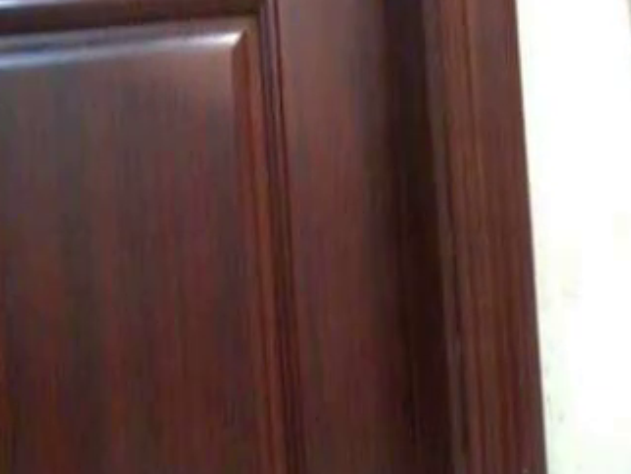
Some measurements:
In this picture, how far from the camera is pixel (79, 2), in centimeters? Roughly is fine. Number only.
63
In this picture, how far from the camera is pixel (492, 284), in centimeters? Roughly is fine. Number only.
55
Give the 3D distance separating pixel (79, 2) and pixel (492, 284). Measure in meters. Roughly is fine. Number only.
0.44
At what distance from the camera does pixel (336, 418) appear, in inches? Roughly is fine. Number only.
25
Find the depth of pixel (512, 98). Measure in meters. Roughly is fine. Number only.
0.56
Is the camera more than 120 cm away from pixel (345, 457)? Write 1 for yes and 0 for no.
0
